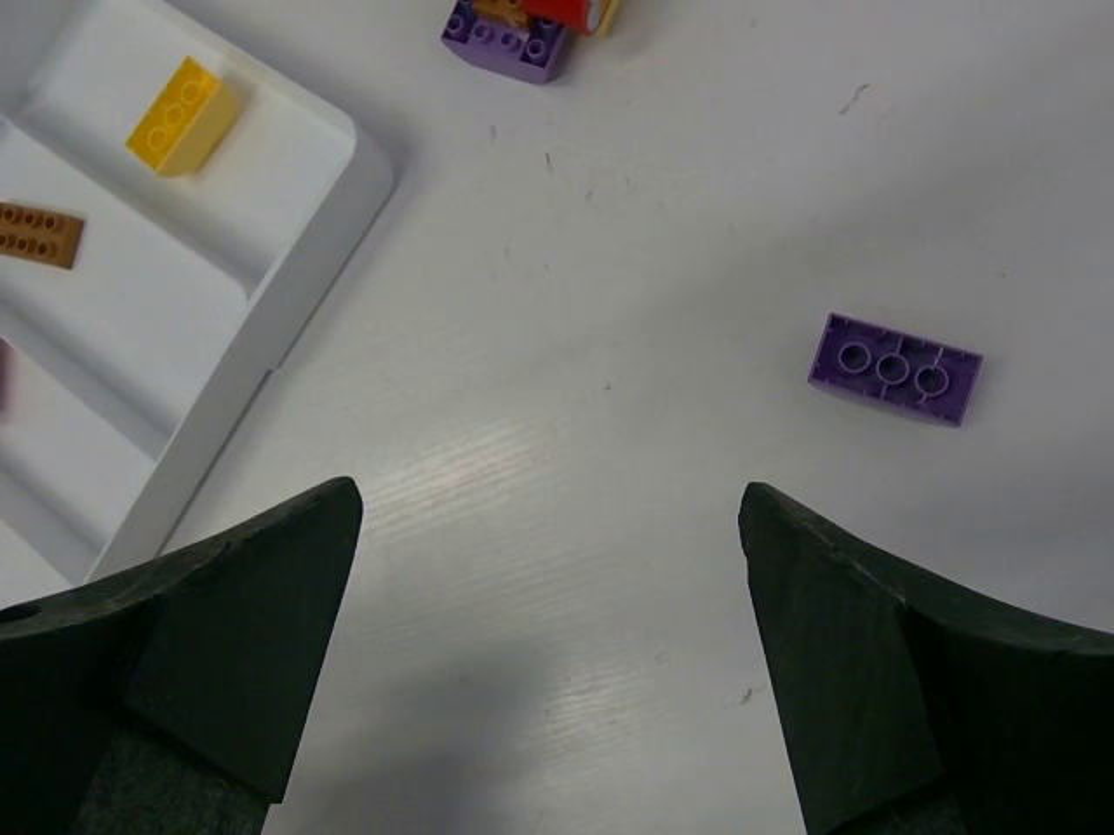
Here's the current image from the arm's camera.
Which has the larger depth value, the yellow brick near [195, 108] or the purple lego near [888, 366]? The yellow brick
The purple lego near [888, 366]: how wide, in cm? 3.1cm
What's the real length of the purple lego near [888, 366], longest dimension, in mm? 63mm
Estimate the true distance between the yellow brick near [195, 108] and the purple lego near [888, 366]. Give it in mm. 385mm
